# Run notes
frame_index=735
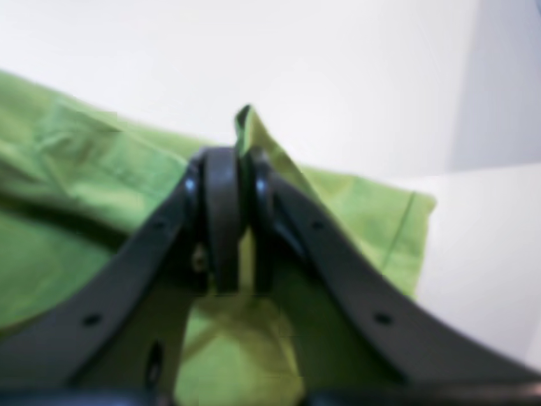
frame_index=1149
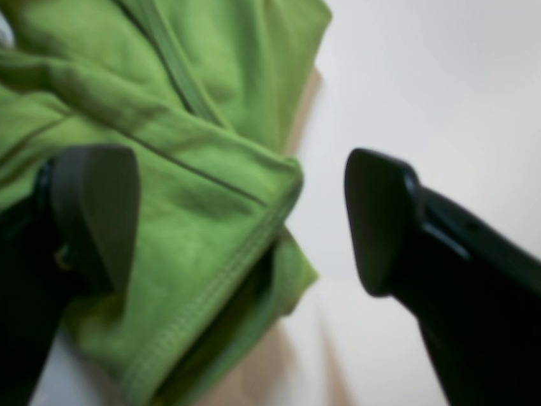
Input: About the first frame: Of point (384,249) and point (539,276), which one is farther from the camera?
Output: Point (539,276)
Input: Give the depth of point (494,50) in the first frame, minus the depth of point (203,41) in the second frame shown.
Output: 14.7 centimetres
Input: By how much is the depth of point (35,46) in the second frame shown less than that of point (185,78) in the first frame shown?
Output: 7.3 centimetres
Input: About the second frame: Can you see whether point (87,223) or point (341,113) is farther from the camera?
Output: Point (341,113)
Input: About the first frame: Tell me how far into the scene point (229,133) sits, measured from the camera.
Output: Approx. 19.9 centimetres
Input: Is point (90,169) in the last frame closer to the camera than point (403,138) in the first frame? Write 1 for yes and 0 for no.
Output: 1
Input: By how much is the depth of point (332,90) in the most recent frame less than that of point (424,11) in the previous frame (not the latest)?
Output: 7.6 centimetres
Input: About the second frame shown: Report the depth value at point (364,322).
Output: Approx. 18.4 centimetres
